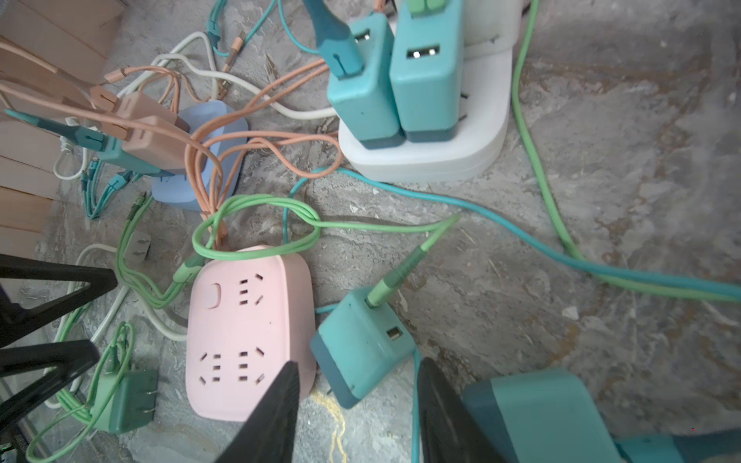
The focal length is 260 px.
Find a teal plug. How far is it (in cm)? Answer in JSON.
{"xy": [335, 41], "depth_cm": 9.6}
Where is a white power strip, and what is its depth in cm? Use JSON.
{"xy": [454, 159], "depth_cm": 13.3}
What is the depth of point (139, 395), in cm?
22.3
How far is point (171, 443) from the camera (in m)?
0.213
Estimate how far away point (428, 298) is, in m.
0.150
